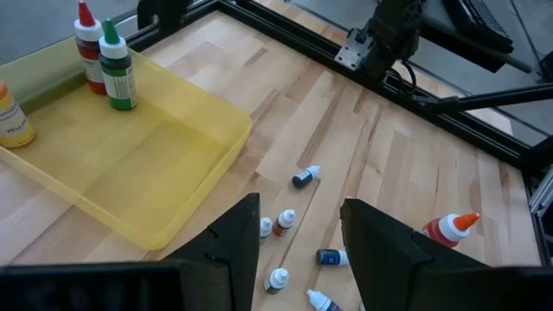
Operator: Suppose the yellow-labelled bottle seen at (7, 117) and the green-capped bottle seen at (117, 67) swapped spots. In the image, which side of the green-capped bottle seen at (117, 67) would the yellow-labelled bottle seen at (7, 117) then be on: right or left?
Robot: Right.
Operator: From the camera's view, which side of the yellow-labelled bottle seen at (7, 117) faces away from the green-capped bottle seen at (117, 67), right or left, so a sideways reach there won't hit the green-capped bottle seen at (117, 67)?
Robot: Left.
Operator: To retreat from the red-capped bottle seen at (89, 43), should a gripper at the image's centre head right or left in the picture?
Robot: Right.
